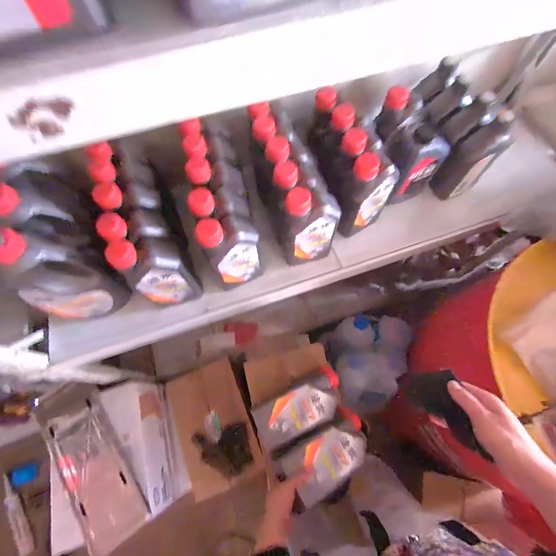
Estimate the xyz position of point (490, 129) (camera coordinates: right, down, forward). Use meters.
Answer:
(0.488, -0.341, 0.680)

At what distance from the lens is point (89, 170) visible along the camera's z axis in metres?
0.571

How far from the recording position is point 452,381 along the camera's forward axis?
411 millimetres

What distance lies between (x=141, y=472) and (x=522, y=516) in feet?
2.807

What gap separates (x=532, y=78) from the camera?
908 mm

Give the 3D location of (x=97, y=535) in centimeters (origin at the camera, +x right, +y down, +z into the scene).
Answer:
(-48.4, 69.0, 79.3)

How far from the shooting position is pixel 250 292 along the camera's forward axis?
36.86 inches

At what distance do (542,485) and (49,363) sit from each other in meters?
0.870

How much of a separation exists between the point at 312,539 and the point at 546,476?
40.8cm

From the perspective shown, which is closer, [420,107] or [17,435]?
[420,107]

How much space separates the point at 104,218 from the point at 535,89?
1298 millimetres

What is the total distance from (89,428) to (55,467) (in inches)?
4.83

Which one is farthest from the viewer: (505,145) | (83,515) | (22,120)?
(83,515)

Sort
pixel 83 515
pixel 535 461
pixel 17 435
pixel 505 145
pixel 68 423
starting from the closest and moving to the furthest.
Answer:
pixel 535 461
pixel 505 145
pixel 83 515
pixel 68 423
pixel 17 435

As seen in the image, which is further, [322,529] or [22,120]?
[322,529]

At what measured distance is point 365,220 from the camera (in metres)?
0.701

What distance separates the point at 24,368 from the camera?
2.011ft

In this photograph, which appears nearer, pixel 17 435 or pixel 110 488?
pixel 110 488

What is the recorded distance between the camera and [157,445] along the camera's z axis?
36.44 inches

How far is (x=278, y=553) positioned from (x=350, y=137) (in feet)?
2.413

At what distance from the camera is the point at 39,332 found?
0.724 m

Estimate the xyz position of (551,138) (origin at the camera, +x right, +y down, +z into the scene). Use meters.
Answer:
(0.914, -0.468, 0.990)

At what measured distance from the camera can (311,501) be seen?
58.1 centimetres
